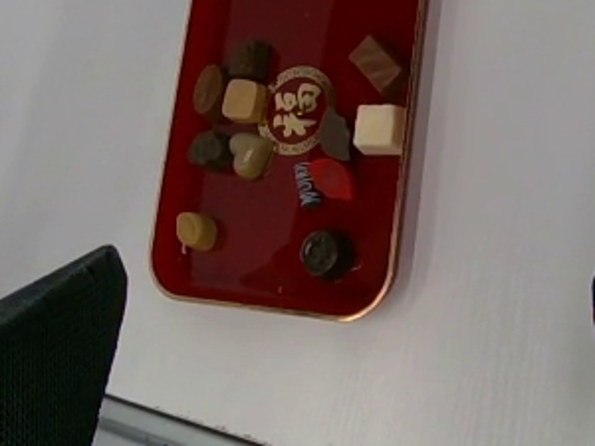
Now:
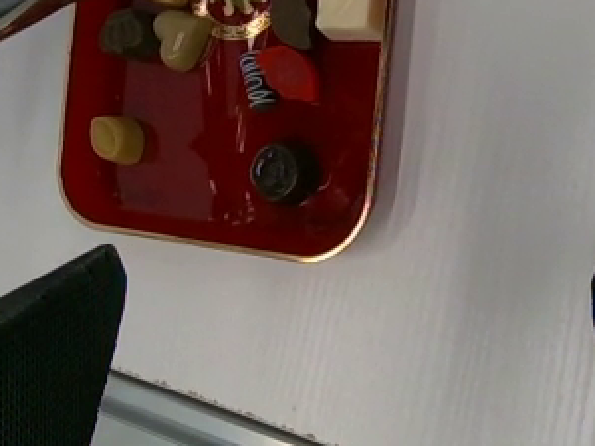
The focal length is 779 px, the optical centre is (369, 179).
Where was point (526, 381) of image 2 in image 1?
[510, 415]
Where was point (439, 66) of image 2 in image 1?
[444, 174]
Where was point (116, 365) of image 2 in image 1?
[184, 414]
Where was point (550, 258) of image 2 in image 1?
[527, 317]
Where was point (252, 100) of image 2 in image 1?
[303, 199]
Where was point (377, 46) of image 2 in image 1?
[398, 159]
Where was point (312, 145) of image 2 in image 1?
[348, 234]
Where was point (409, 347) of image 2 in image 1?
[420, 391]
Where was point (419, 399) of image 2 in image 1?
[428, 432]
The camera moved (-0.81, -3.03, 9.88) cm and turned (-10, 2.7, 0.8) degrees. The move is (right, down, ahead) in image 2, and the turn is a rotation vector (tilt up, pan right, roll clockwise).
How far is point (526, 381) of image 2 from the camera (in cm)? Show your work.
In image 1: (510, 415)
Lens distortion: small
Corrected for the turn = (510, 415) rotated by (10, -2.7, -0.8) degrees = (470, 270)
Parallax in y = 270 - 381 = -111 px
Pixels from centre = 270 - 179 = 91 px
Depth = (focal length * move down - pixels from centre * move ahead) / parallax = (779 * (-3.03) - 91 * 9.88) / (-111) = (-2360.37 - 899.08) / (-111) = -3259.45 / (-111) = 29.4 cm
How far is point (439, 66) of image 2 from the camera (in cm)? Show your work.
In image 1: (444, 174)
Lens distortion: small
Corrected for the turn = (444, 174) rotated by (10, -2.7, -0.8) degrees = (407, 36)
Parallax in x = 407 - 439 = -32 px
Pixels from centre = 407 - 369 = 38 px
Depth = (focal length * move right - pixels from centre * move ahead) / parallax = (779 * (-0.81) - 38 * 9.88) / (-32) = (-630.99 - 375.44) / (-32) = -1006.43 / (-32) = 31.5 cm
